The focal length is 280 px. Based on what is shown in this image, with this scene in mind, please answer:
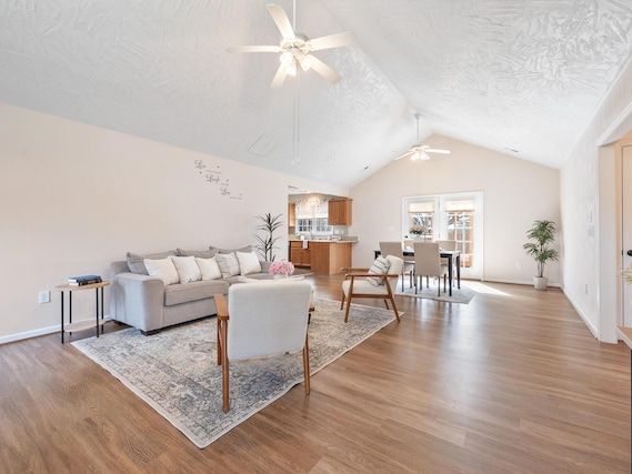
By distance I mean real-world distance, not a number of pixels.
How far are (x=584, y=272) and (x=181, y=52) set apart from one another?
17.4 ft

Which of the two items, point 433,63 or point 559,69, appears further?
point 433,63

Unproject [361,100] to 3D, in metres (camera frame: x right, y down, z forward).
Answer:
(0.76, -2.24, 4.62)

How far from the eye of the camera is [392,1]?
2.32m

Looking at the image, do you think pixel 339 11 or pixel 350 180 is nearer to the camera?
pixel 339 11

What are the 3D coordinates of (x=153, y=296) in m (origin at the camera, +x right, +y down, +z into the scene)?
(-1.70, 0.63, 3.07)

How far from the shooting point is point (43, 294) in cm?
320

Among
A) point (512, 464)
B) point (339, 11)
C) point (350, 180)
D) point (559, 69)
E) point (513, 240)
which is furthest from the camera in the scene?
point (350, 180)

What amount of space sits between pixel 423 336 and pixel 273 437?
1968 millimetres

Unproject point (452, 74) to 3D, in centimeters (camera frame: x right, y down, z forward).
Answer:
(155, -183, 313)

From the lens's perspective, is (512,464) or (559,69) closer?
(512,464)

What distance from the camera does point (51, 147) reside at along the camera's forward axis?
324cm

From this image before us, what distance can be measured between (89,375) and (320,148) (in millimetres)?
4732

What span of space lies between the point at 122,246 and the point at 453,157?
6.66m

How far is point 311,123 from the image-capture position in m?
4.77

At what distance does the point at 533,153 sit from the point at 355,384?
5329 mm

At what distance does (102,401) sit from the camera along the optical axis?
1.92 meters

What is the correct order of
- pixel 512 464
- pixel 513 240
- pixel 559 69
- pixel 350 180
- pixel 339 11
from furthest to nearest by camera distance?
pixel 350 180, pixel 513 240, pixel 339 11, pixel 559 69, pixel 512 464

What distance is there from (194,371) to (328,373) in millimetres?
1052

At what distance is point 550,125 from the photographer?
3.51 metres

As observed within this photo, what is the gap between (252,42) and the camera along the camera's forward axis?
3109 millimetres

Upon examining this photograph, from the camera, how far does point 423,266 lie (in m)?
4.66

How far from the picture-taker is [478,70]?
2.79 metres
